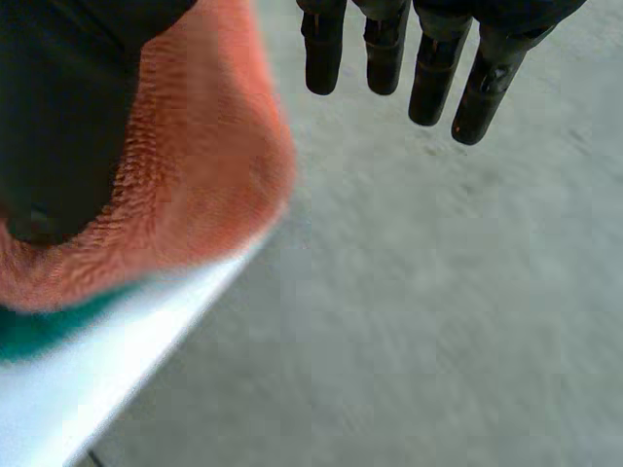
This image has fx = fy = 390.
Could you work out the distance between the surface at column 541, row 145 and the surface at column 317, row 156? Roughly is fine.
293 millimetres
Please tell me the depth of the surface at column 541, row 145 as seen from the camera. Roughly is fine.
490 millimetres
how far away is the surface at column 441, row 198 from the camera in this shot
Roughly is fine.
536 millimetres
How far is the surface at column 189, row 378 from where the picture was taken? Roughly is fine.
728 millimetres
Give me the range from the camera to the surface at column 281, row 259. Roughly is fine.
611 millimetres
